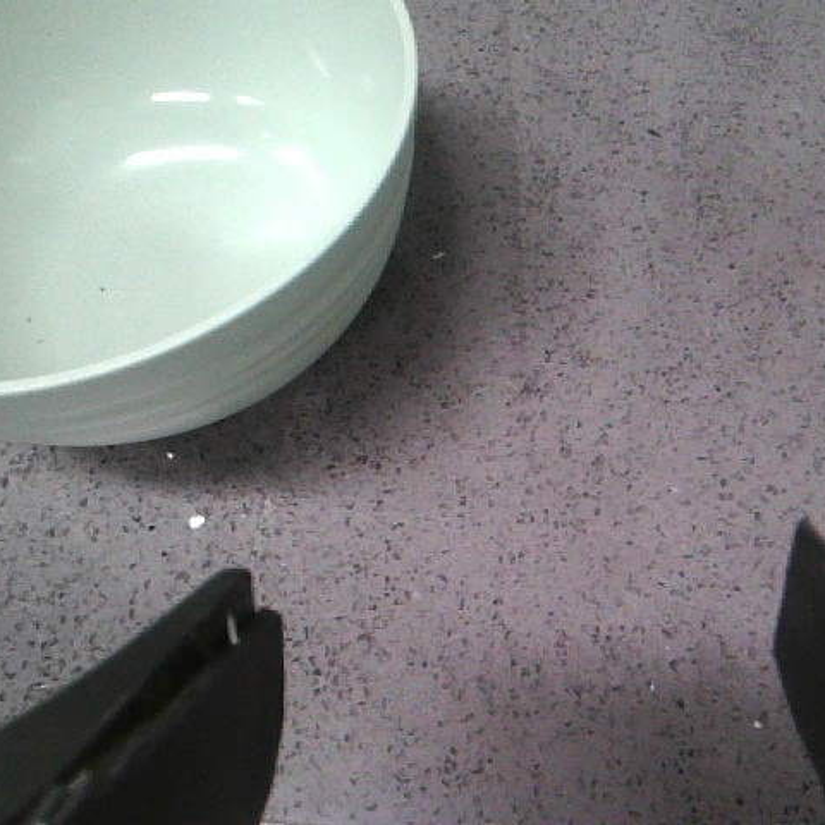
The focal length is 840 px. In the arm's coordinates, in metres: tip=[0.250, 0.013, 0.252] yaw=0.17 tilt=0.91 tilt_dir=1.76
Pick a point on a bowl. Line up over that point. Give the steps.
Bowl: pixel (153, 191)
Going straight down, the gripper lands at: (545, 770)
Offset right in the image ≈ -0.142 m
Offset up in the image ≈ 0.205 m
Image right, in the arm's axes = (cos(yaw), sin(yaw)) = (cos(0.17), sin(0.17)) = (0.986, 0.169)
Image up, in the arm's axes = (-sin(yaw), cos(yaw)) = (-0.169, 0.986)
Move = offset right × image right + offset up × image up = -0.142 × (0.986, 0.169) + 0.205 × (-0.169, 0.986) = (-0.175, 0.178) m
Target = tip + move = (0.250, 0.013) + (-0.175, 0.178) = (0.075, 0.191) m
Distance to move = √((-0.175)² + 0.178²) = 0.250 m
Already lined up (within 0.02 m)? 0.250 ≥ 0.02, so no
